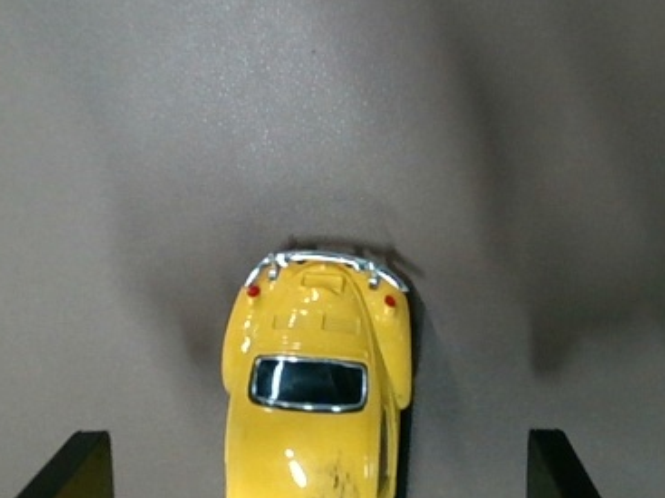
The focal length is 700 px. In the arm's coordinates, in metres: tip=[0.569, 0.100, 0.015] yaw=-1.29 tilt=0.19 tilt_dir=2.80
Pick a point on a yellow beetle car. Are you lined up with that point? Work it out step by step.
Yellow beetle car: at (318, 361)
Spot straight below the gripper: (322, 443)
Gap right in the image ≈ 0.001 m
Gap up in the image ≈ 0.026 m
Image right, in the arm's axes = (cos(yaw), sin(yaw)) = (cos(-1.29), sin(-1.29)) = (0.277, -0.961)
Image up, in the arm's axes = (-sin(yaw), cos(yaw)) = (0.961, 0.277)
Move = gap right × image right + gap up × image up = 0.001 × (0.277, -0.961) + 0.026 × (0.961, 0.277) = (0.025, 0.006) m
Target = tip + move = (0.569, 0.100) + (0.025, 0.006) = (0.594, 0.106) m
Distance to move = √(0.025² + 0.006²) = 0.026 m
Lined up (within 0.02 m)? 0.026 ≥ 0.02, so no
